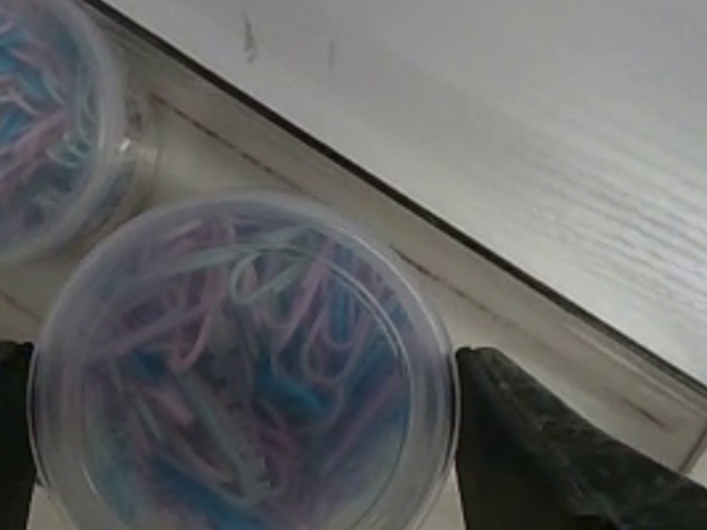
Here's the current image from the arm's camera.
**Question:** How far from the camera would you say pixel (554, 11) is? Reply in plain English.
**Answer:** I'd estimate 9.6 inches.

**Question:** How far from the camera would you say pixel (186, 245) is? Reply in plain English.
**Answer:** I'd estimate 6.0 inches.

**Question:** How far from the camera would you say pixel (276, 390) is? Reply in plain English.
**Answer:** I'd estimate 6.1 inches.

**Question:** How far from the camera would you say pixel (101, 335) is? Reply in plain English.
**Answer:** I'd estimate 6.0 inches.

